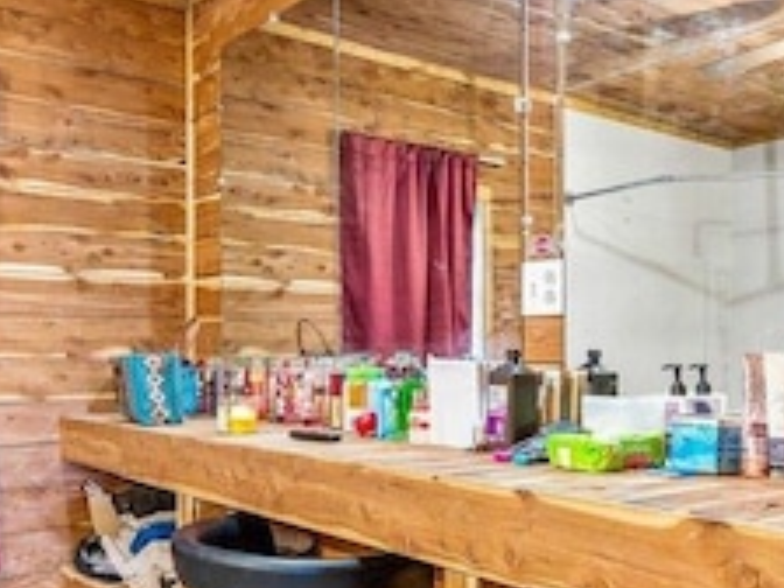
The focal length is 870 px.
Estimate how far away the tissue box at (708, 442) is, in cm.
136.6
